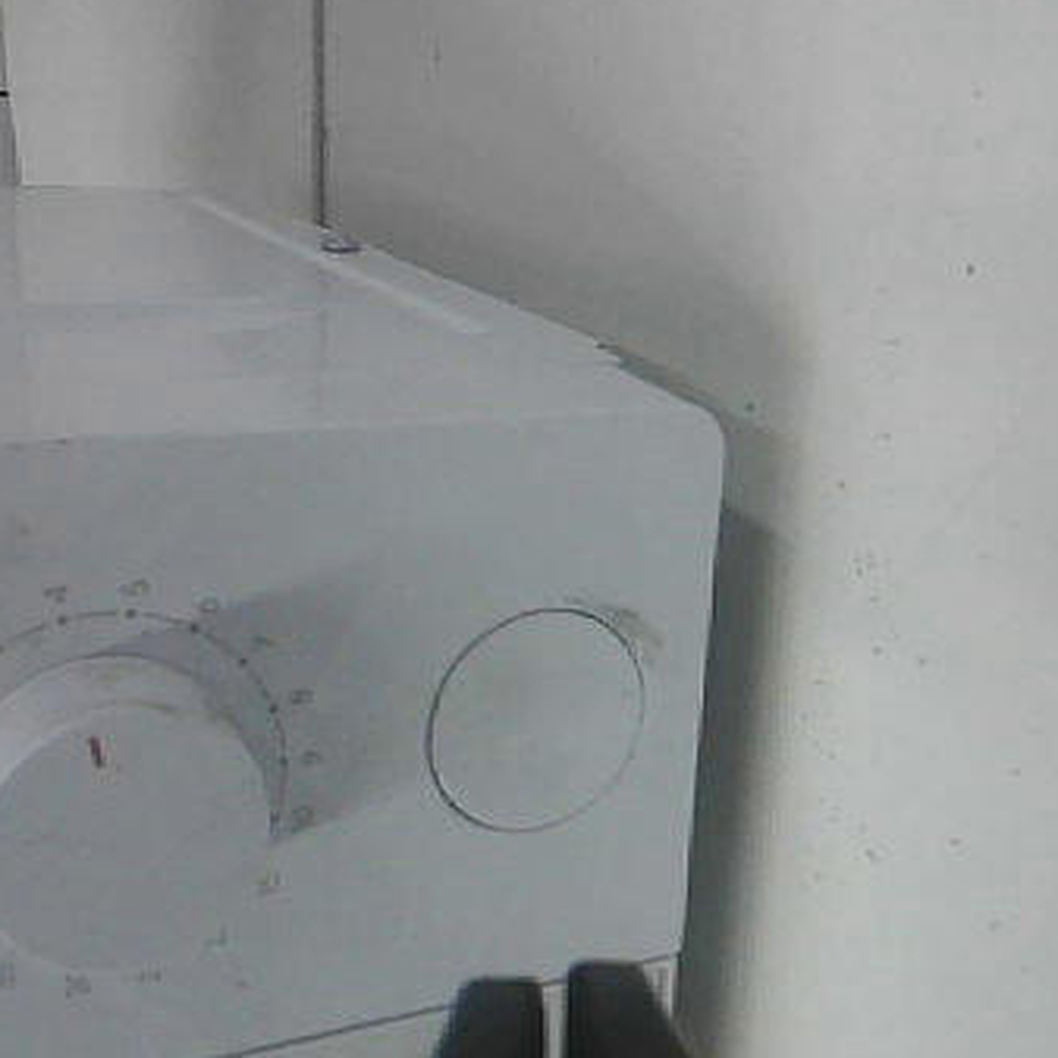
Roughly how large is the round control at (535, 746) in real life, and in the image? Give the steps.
Physical size ≈ 3.4 cm
Edge pixels: (535, 613), (535, 830)
Size in pixels = 830 - 613 = 217 px
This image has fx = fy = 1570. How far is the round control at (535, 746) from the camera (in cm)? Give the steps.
Distance from the camera = focal length · physical size / size in pixels = 1570 · 3.4 / 217 = 24.6 cm
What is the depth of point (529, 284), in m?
0.324
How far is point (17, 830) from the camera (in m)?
0.189
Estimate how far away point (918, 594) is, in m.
0.219
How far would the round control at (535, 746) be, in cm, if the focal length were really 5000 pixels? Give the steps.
Distance from the camera = focal length · physical size / size in pixels = 5000 · 3.4 / 217 = 78.3 cm
